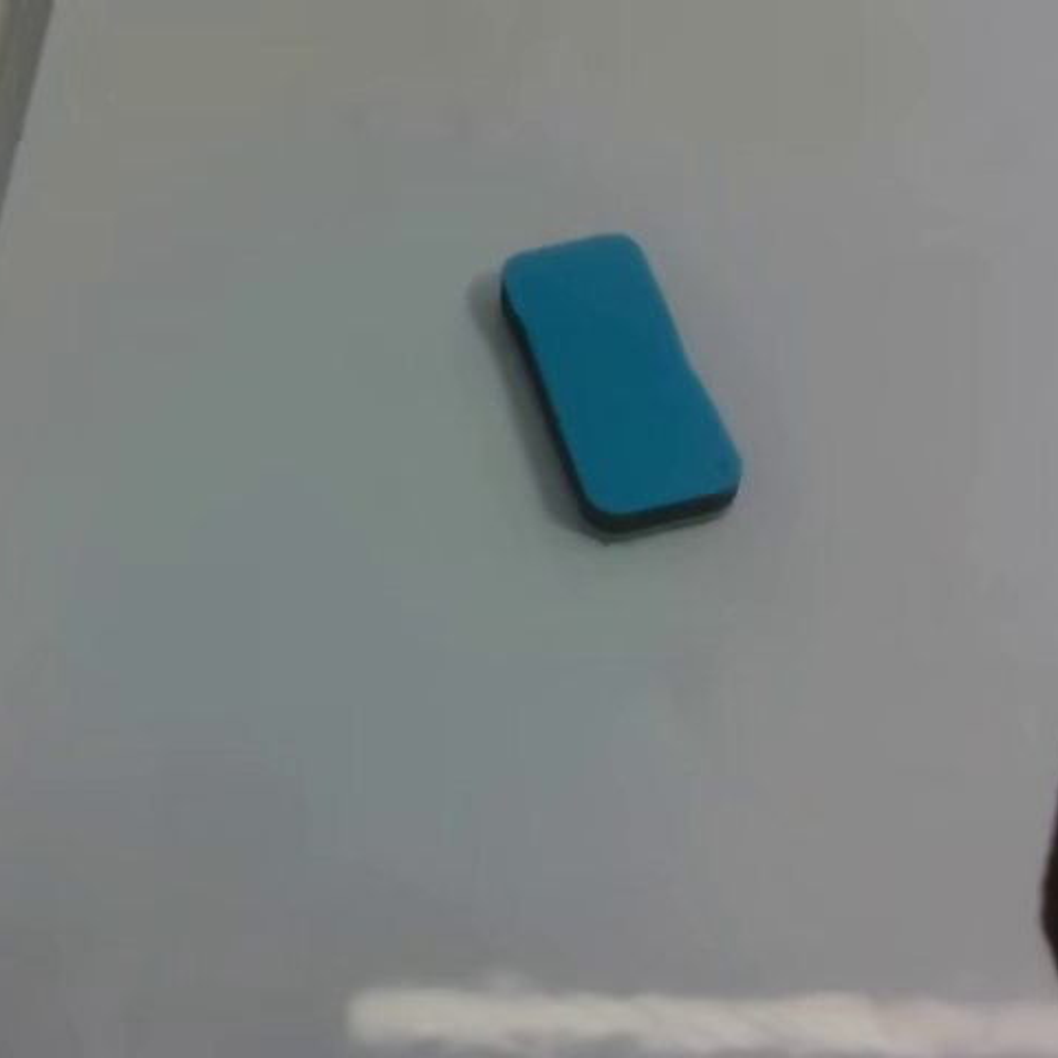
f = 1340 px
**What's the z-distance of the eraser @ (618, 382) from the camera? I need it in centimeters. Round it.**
43 centimeters.

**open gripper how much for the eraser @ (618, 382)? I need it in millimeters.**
50 millimeters.

